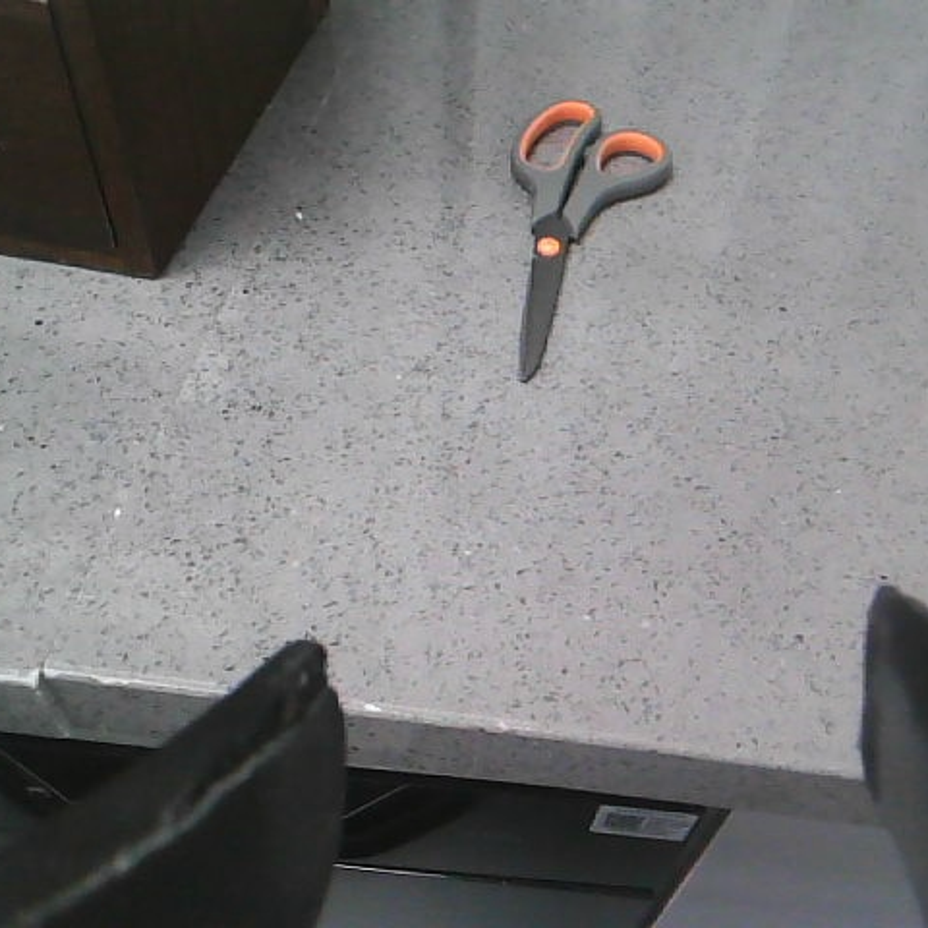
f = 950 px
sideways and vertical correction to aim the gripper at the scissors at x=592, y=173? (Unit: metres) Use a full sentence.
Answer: Before approaching the scissors at x=592, y=173, the arm must first move 0.00 m to the left and 0.03 m up.
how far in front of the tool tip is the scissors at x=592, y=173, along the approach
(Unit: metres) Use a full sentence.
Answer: Only counting the approach direction, the scissors at x=592, y=173 is forward of the fingertip plane by 0.39 m.
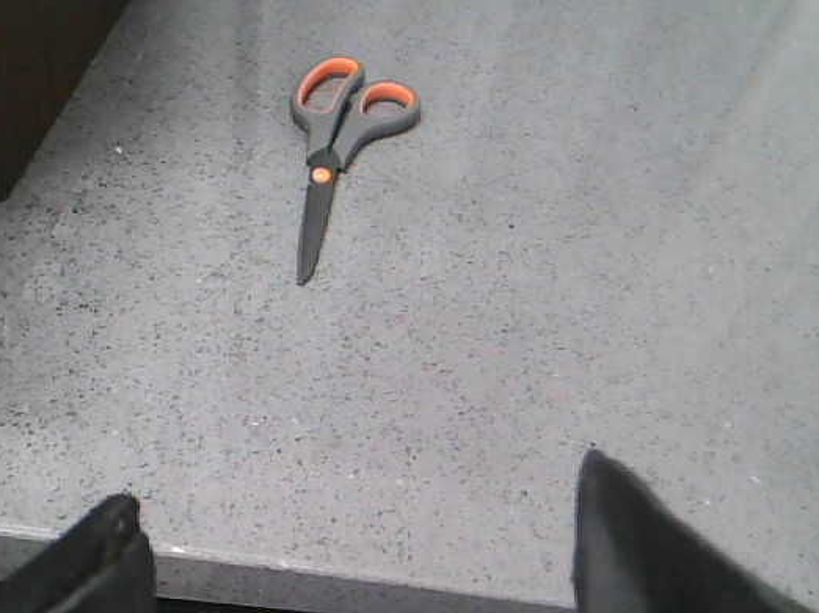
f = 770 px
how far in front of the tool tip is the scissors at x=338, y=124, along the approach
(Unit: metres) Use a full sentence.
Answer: Only counting the approach direction, the scissors at x=338, y=124 is forward of the fingertip plane by 0.38 m.
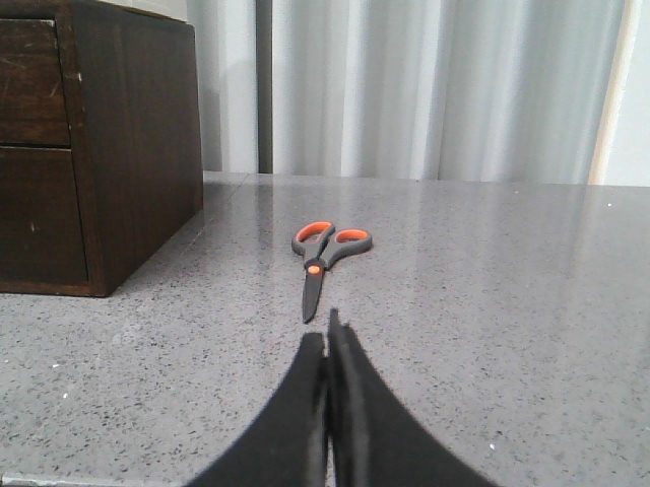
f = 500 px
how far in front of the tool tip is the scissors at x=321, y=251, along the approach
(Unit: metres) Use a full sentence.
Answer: Only counting the approach direction, the scissors at x=321, y=251 is forward of the fingertip plane by 0.34 m.
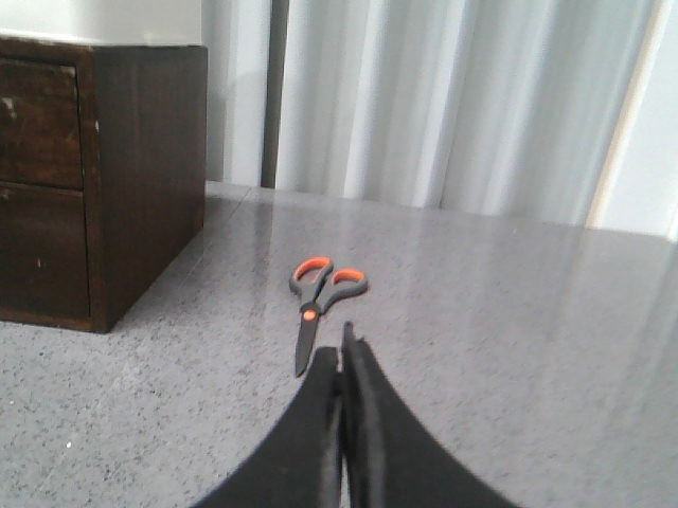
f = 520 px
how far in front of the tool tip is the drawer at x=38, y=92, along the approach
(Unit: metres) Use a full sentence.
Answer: Only counting the approach direction, the drawer at x=38, y=92 is forward of the fingertip plane by 0.25 m.
